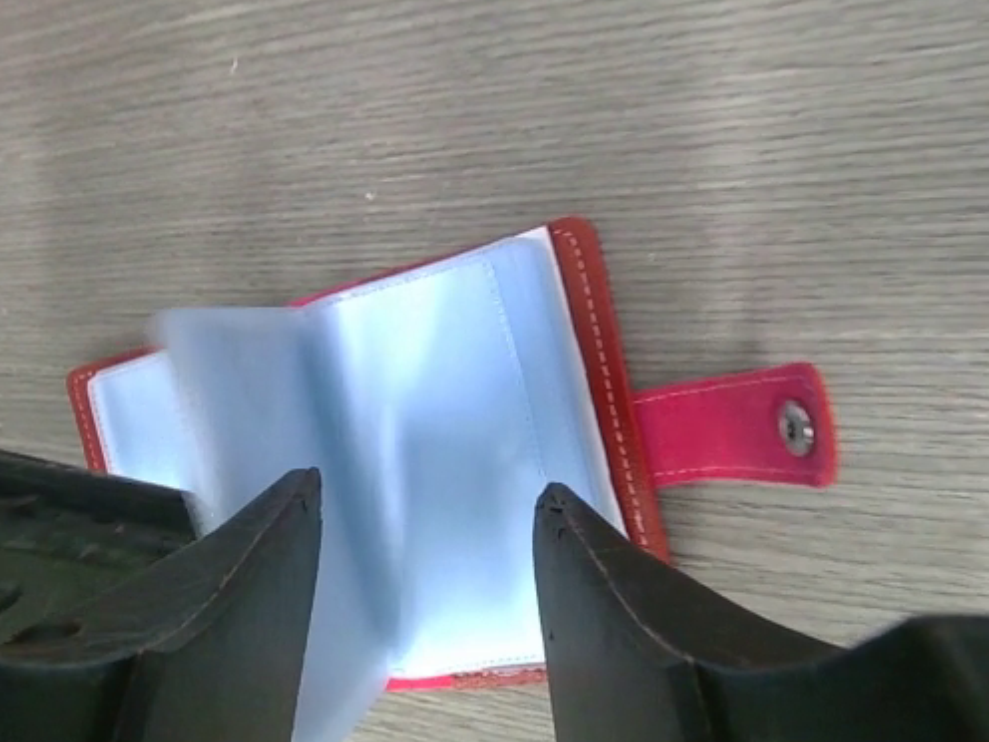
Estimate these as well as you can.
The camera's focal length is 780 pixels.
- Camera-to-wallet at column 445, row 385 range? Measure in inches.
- 7.1 in
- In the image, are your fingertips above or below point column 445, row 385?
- Below
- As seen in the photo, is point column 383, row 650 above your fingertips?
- No
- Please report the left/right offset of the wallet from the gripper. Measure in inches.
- Right: 0.2 in
